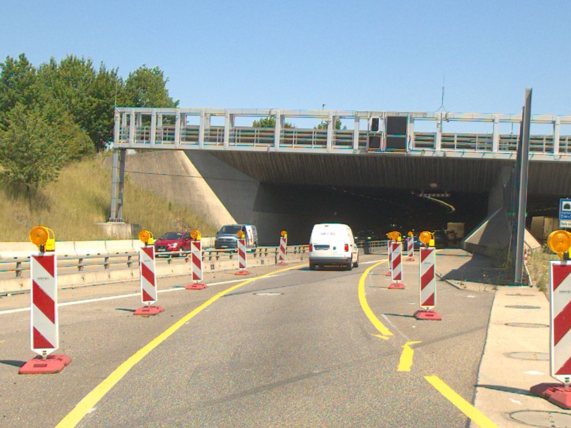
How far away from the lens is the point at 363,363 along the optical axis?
10.2 meters

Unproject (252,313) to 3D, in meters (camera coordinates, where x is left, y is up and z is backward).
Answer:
(0.63, -1.81, -16.44)

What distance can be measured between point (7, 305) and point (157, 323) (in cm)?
487

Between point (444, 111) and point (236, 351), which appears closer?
point (236, 351)

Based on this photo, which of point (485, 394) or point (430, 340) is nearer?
point (485, 394)

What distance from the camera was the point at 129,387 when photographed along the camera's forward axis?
8391 mm

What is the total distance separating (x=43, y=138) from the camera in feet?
218

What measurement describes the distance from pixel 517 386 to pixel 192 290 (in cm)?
1479

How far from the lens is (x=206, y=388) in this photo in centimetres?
844

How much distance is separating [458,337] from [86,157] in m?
63.1

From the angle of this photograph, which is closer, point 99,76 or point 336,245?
point 336,245

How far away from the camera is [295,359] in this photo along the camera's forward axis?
1036cm

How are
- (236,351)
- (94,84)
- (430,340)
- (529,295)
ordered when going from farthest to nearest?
(94,84) → (529,295) → (430,340) → (236,351)

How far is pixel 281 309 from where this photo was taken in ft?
56.7

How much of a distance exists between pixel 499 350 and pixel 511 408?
3.94 metres

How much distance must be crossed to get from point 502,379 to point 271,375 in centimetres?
242

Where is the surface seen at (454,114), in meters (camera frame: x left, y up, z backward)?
(-11.01, 6.18, -56.44)

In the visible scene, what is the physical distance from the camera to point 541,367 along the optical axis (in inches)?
395

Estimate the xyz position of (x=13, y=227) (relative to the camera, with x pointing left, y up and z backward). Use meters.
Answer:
(16.16, -0.75, -51.01)

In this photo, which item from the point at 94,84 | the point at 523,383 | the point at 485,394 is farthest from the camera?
the point at 94,84

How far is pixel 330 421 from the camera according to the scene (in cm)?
693

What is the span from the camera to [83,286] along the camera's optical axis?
23.6 meters

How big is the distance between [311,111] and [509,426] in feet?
171
